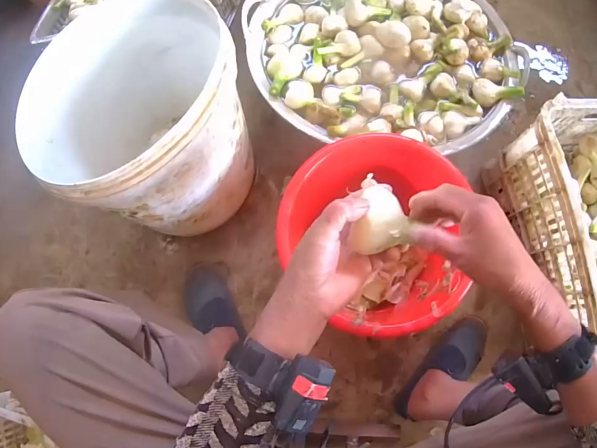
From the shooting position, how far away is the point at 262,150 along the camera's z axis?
85.9 centimetres

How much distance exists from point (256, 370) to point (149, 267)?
1.714 feet

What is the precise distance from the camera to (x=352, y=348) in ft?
2.336

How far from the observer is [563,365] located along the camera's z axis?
26.2 centimetres

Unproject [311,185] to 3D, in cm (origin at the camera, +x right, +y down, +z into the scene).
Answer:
(1.8, -5.5, 55.2)

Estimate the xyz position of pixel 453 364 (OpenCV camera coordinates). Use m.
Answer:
(0.286, 0.258, 0.652)

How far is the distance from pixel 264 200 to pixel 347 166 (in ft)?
0.927

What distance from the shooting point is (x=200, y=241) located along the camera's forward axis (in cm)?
77.7

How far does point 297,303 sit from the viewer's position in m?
0.342

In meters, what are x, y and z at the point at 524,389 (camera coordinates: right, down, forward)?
(0.201, 0.145, 0.285)

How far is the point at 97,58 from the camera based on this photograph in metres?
0.517

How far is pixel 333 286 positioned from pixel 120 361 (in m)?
0.244

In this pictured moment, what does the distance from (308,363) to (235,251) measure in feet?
1.616

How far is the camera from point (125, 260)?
0.786 meters

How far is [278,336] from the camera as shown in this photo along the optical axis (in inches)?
13.44

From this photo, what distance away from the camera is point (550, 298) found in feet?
0.904

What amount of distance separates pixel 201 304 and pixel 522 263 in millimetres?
569

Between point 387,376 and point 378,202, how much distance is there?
477 mm
